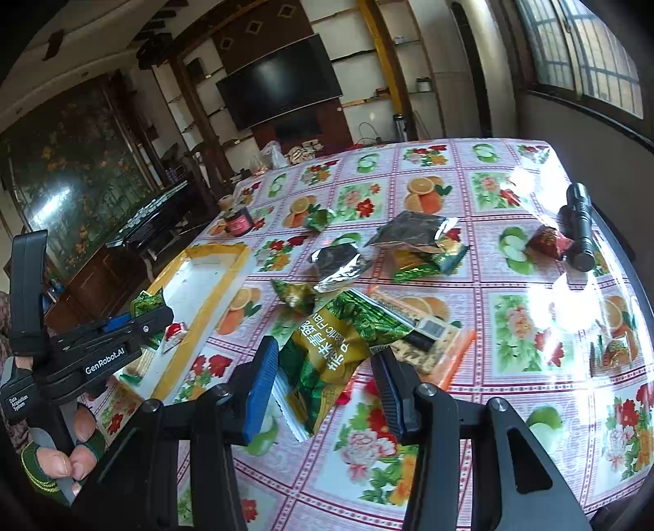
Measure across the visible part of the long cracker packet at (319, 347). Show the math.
Real span ≈ 3.3 cm
Edge pixels: (298, 327), (351, 377)
Apparent span = √((351 - 298)² + (377 - 327)²) = 73 px
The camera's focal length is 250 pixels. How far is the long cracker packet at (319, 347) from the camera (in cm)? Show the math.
Distance from the camera = focal length × real span / apparent span = 250 × 3.3 / 73 = 11.3 cm
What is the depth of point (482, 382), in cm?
16.7
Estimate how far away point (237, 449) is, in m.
0.185
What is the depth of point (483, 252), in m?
0.267
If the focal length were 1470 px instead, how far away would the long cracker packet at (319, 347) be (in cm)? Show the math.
Distance from the camera = focal length × real span / apparent span = 1470 × 3.3 / 73 = 66.5 cm
